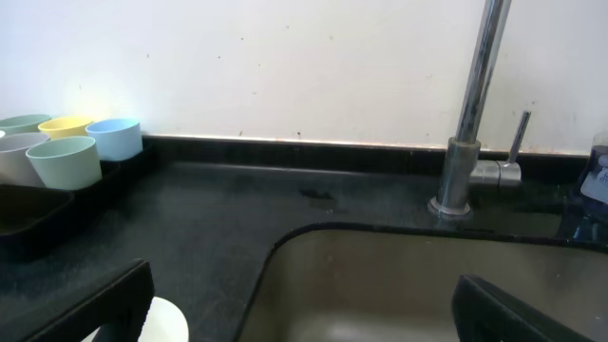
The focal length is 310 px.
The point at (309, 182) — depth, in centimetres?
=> 49.7 centimetres.
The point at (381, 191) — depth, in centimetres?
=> 46.8 centimetres.
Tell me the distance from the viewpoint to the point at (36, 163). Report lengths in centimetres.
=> 39.1 centimetres.
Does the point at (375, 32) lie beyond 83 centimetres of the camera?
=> No.
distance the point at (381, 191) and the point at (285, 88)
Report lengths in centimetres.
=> 21.7 centimetres.
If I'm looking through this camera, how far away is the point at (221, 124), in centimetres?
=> 53.5 centimetres.
